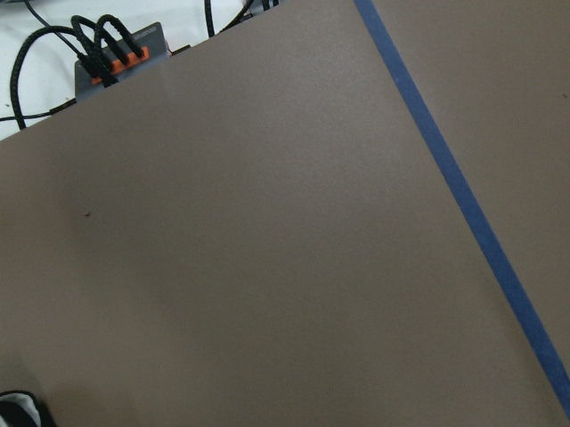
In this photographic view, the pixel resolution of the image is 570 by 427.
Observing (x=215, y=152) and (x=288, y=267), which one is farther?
(x=215, y=152)

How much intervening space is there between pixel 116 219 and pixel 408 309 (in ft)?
0.614

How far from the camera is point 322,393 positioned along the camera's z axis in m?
0.225

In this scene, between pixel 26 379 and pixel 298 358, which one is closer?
pixel 298 358

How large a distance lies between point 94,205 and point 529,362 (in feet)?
0.885

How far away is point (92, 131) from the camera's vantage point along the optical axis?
280 mm

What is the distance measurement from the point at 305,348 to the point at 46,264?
17.5 centimetres

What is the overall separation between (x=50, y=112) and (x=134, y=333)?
24.8 cm

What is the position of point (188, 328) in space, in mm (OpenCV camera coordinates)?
(-58, 69, 243)

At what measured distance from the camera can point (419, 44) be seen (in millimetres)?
255

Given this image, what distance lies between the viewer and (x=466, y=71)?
0.809 ft

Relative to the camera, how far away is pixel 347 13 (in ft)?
0.875

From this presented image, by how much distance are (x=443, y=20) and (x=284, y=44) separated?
100mm

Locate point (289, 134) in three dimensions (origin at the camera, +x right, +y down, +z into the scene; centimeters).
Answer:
(0.2, -4.8, 25.7)

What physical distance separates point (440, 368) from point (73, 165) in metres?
0.260

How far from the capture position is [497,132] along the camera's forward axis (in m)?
0.237

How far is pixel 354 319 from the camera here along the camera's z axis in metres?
0.230

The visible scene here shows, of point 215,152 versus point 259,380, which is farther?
point 215,152

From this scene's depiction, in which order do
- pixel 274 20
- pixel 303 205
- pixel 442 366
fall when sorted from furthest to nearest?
pixel 274 20, pixel 303 205, pixel 442 366

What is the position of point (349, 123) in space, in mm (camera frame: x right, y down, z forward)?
(39, -55, 253)

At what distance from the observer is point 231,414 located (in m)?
0.230

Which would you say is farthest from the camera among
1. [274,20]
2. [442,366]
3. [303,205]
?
[274,20]

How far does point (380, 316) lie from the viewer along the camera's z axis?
0.748 feet
